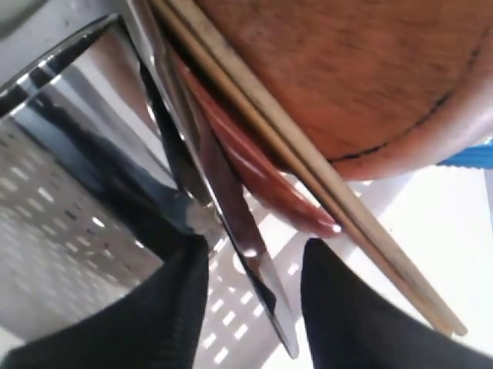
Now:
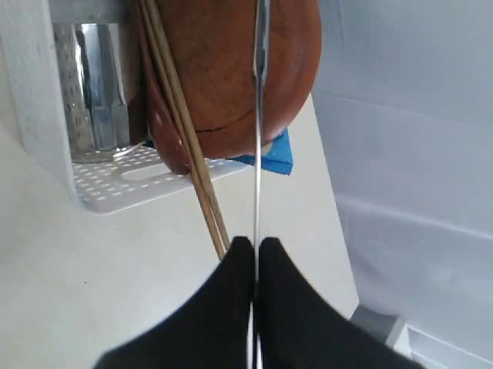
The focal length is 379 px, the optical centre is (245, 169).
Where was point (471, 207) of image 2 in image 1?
out of view
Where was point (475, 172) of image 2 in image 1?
out of view
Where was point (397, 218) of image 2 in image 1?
out of view
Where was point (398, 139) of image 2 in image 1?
out of view
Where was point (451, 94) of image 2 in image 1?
out of view
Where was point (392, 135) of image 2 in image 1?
out of view
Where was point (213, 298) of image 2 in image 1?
on the gripper
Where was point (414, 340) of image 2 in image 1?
out of view
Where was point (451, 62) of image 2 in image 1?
out of view
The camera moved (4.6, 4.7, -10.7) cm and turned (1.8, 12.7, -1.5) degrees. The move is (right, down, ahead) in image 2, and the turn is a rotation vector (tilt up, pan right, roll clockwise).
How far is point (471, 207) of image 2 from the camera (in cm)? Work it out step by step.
In image 1: out of view, so can't triangulate
Estimated depth ≈ 65.2 cm
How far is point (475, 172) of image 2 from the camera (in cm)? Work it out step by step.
In image 1: out of view, so can't triangulate
Estimated depth ≈ 61.2 cm
